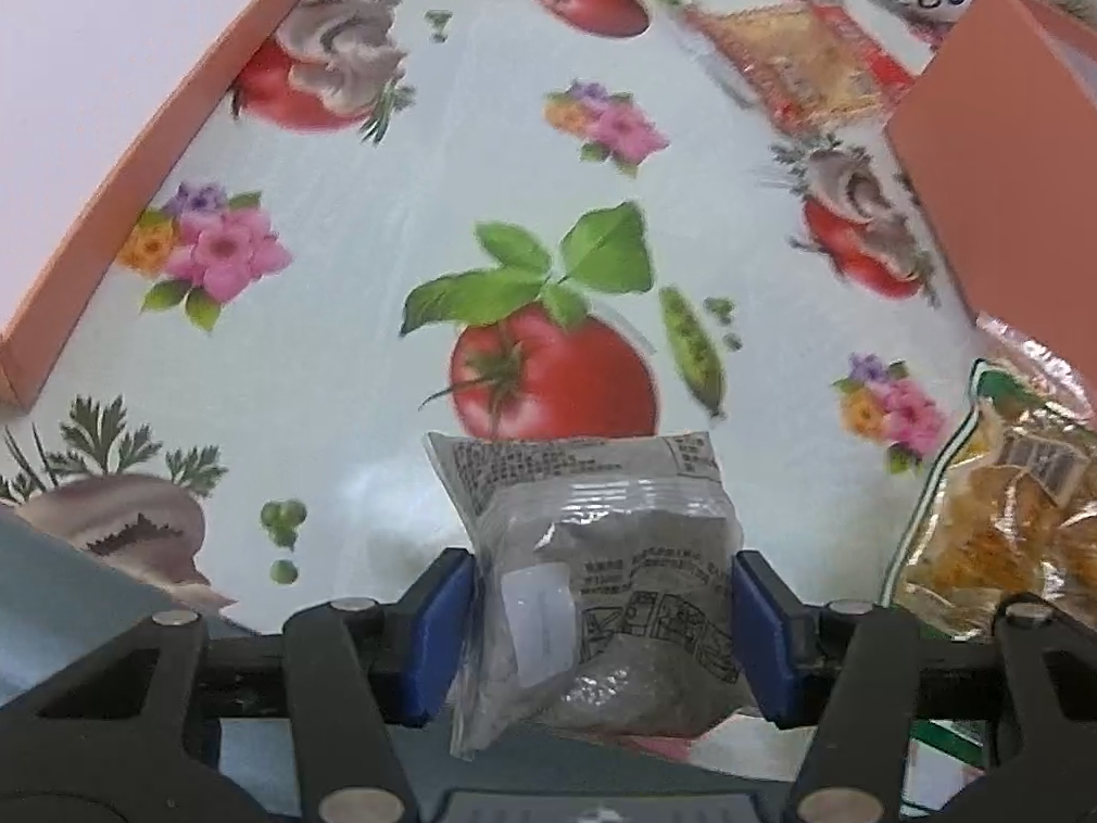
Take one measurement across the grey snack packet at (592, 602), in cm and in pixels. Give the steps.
Actual size ≈ 5.9 cm
Endpoints: (578, 429), (603, 739)
Apparent size = √((603 - 578)² + (739 - 429)²) = 311 px
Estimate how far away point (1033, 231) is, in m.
0.326
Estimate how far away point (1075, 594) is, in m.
0.194
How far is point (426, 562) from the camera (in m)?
0.208
